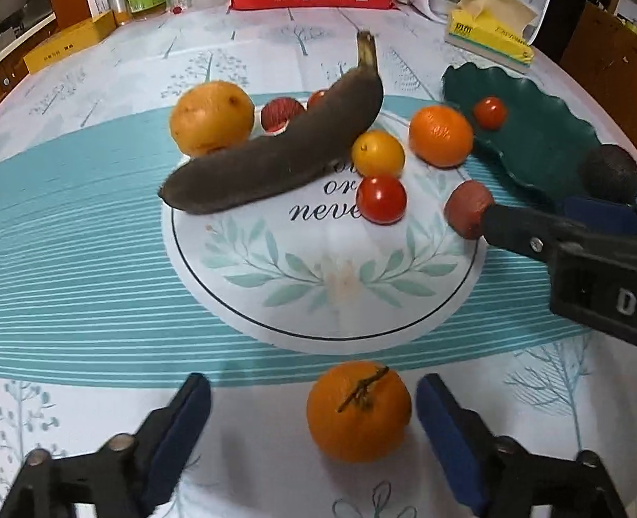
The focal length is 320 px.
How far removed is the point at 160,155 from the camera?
20.1 centimetres

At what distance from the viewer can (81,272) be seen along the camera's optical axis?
15.0cm

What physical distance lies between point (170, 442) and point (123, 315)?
9.5cm

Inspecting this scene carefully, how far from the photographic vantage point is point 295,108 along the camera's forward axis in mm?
191

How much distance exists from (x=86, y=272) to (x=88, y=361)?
5.4 cm

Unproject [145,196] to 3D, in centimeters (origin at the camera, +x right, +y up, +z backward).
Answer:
(-10.9, 4.2, -18.0)

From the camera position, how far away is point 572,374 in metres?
0.137

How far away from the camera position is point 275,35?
330 mm

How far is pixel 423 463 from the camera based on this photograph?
114 millimetres

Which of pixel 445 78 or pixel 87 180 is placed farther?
pixel 445 78

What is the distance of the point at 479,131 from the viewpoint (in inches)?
8.93

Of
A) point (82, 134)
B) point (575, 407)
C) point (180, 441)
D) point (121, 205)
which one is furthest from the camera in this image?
point (82, 134)

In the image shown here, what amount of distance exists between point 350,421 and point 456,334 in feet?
0.261

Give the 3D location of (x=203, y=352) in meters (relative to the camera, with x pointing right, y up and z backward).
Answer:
(-0.052, -0.042, -0.134)

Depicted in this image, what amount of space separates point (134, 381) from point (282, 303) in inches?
3.19

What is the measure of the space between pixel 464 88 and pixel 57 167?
370 millimetres

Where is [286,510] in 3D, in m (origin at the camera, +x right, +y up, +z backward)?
(-0.013, -0.101, -0.101)

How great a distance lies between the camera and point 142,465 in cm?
5.6

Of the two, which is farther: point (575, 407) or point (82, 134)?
point (82, 134)

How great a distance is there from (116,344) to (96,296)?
33mm

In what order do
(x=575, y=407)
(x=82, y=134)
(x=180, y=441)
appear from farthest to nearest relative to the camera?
(x=82, y=134) > (x=575, y=407) > (x=180, y=441)

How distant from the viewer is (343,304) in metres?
0.151

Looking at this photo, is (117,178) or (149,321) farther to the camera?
(117,178)
